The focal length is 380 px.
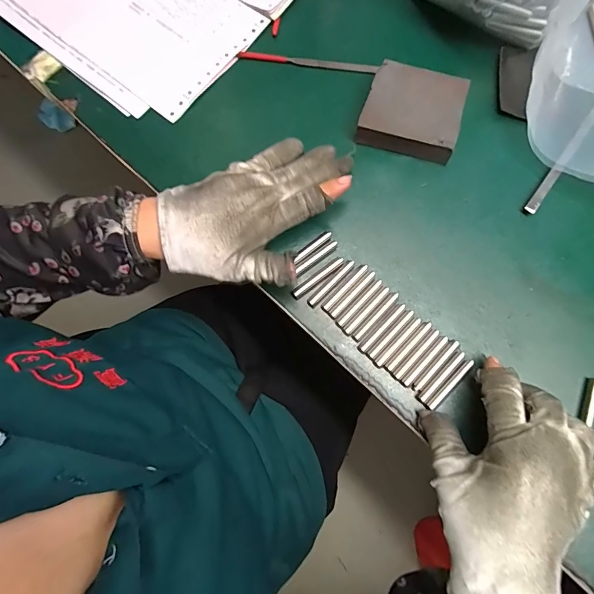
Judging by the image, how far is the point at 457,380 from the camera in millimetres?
276

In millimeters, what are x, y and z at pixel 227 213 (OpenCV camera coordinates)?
(-50, -61, 274)

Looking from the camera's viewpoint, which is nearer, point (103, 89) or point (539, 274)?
point (539, 274)

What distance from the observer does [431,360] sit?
0.922ft

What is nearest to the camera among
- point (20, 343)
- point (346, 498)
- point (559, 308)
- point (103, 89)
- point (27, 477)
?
point (27, 477)

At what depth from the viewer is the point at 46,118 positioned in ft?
4.022

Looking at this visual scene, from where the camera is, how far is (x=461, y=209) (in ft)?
1.006

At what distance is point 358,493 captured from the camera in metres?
0.940

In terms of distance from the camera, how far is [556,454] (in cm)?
21.4

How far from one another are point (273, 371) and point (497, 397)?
11.21 inches

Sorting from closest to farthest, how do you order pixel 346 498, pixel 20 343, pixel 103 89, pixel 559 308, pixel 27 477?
pixel 27 477 → pixel 20 343 → pixel 559 308 → pixel 103 89 → pixel 346 498

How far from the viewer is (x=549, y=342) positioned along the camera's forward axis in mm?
283

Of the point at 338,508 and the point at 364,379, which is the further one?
the point at 338,508

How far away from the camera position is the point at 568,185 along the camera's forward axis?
29.9 centimetres

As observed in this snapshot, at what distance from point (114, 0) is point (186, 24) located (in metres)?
0.075

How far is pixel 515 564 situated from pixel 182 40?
1.542 feet

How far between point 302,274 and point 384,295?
0.067 meters

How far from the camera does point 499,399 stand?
237 millimetres

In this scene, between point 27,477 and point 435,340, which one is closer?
point 27,477

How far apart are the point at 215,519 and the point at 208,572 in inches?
1.16

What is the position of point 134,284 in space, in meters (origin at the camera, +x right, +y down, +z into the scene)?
(-0.132, -0.011, 0.317)

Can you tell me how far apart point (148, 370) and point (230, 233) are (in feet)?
0.424

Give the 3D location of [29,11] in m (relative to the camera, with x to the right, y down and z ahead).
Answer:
(-0.257, -0.276, 0.366)
